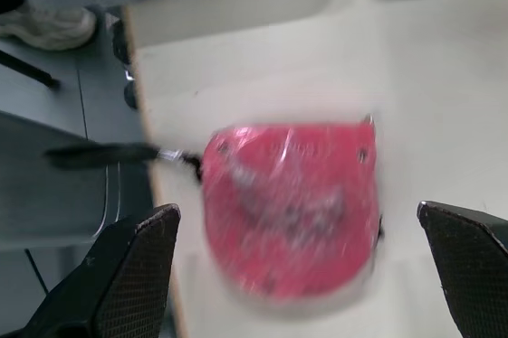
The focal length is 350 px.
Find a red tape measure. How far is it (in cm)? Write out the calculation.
Position in the image: (292, 208)
Edge pixels: (286, 124), (296, 299)
Span in pixels = √((296 - 286)² + (299 - 124)²) = 175 px
Physical span ≈ 5.5 cm
Depth = focal length × physical span / span in pixels = 350 × 5.5 / 175 = 11.0 cm
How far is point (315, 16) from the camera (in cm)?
13.6
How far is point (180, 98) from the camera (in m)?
0.132
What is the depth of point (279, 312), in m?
0.124
